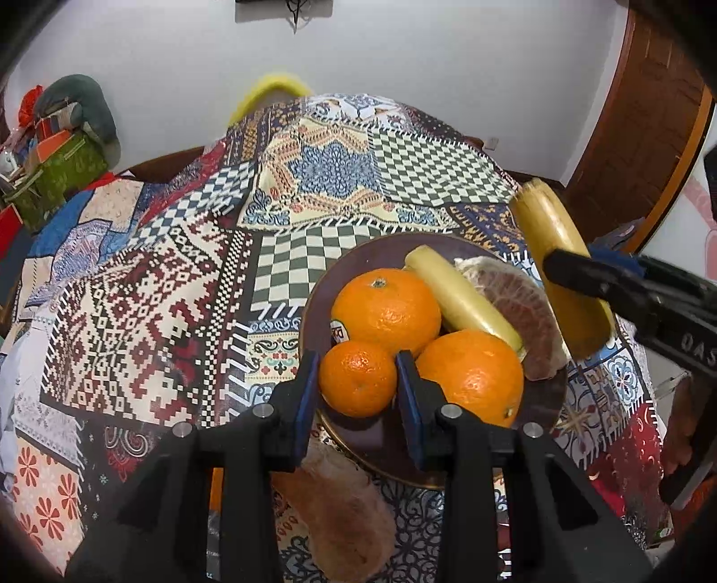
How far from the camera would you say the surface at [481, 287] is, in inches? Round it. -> 8 inches
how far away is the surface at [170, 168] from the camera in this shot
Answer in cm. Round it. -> 59 centimeters
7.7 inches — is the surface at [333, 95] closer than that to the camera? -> no
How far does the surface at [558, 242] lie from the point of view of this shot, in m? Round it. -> 0.12 meters
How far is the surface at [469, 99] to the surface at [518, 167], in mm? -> 708 millimeters
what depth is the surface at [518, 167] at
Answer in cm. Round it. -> 158 centimeters
